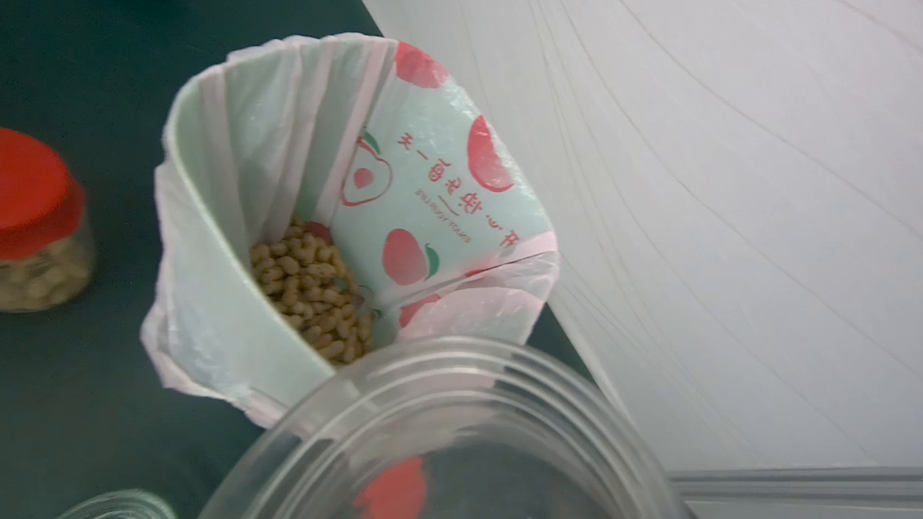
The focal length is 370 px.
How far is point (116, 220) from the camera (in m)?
0.349
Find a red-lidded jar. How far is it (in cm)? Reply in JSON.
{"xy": [27, 205], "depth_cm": 21.9}
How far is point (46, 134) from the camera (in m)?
0.340
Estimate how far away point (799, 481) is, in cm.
55.8
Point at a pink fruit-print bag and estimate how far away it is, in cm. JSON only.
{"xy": [334, 128], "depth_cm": 28.8}
